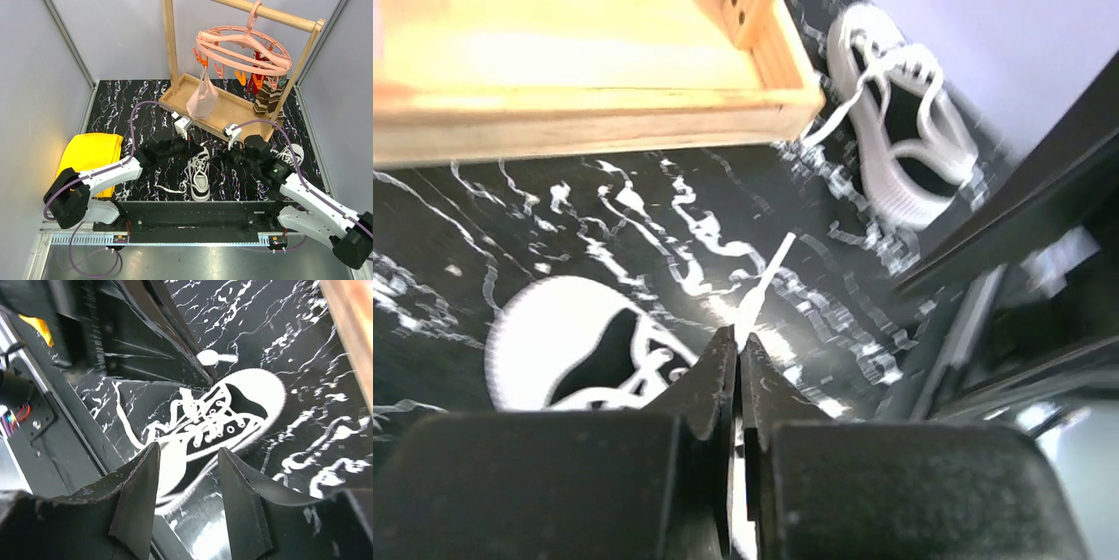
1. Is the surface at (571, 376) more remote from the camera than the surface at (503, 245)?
no
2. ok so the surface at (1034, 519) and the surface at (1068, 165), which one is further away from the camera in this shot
the surface at (1068, 165)
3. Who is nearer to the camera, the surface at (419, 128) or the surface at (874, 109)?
the surface at (419, 128)
